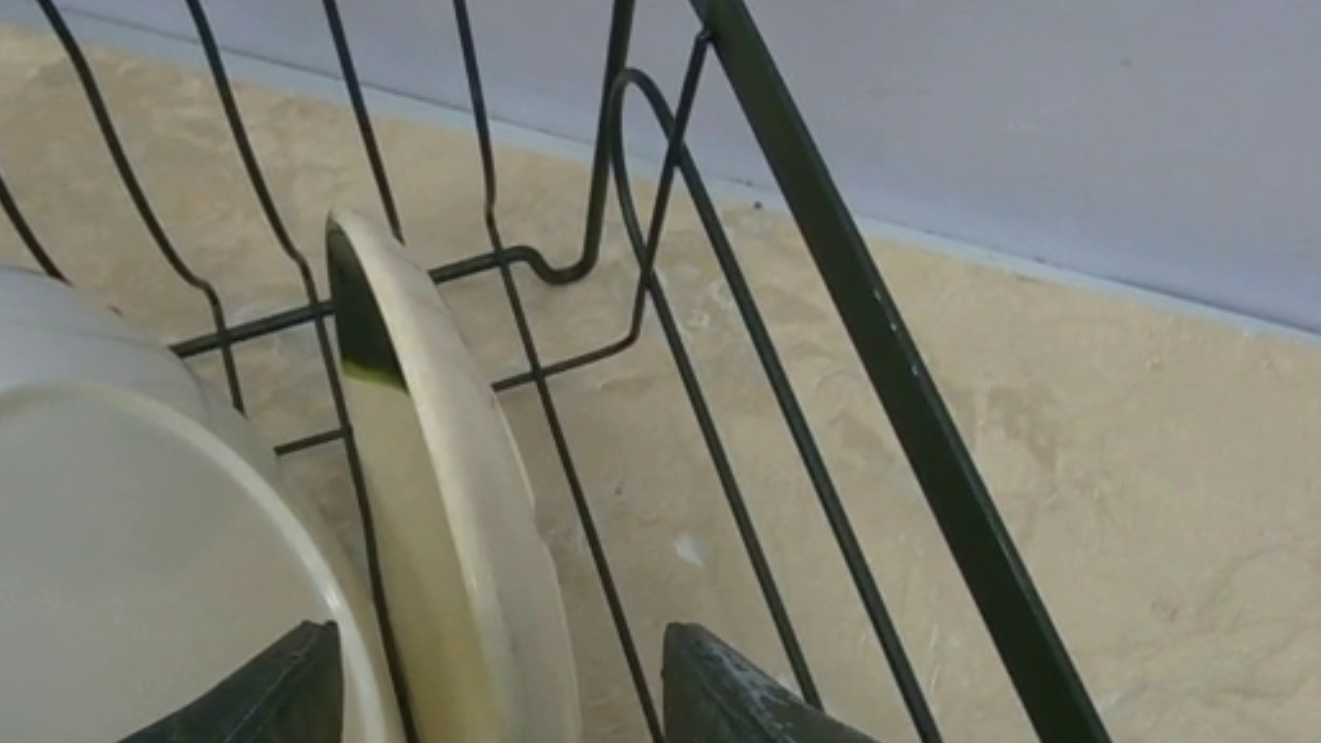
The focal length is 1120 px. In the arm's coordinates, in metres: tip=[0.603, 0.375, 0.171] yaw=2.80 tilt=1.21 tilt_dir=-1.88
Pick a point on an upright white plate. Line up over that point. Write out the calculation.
Upright white plate: pixel (451, 482)
Going straight down, the gripper lands at: (501, 648)
Error right in the picture ≈ -0.007 m
Error up in the picture ≈ 0.022 m
Picture right, in the arm's axes = (cos(yaw), sin(yaw)) = (cos(2.80), sin(2.80)) = (-0.942, 0.335)
Picture up, in the arm's axes = (-sin(yaw), cos(yaw)) = (-0.335, -0.942)
Move = error right × picture right + error up × picture up = -0.007 × (-0.942, 0.335) + 0.022 × (-0.335, -0.942) = (-0.001, -0.023) m
New position = tip + move = (0.603, 0.375) + (-0.001, -0.023) = (0.602, 0.352) m
Distance to move = √((-0.001)² + (-0.023)²) = 0.023 m
Lined up to begin with (within 0.02 m)? 0.023 ≥ 0.02, so no
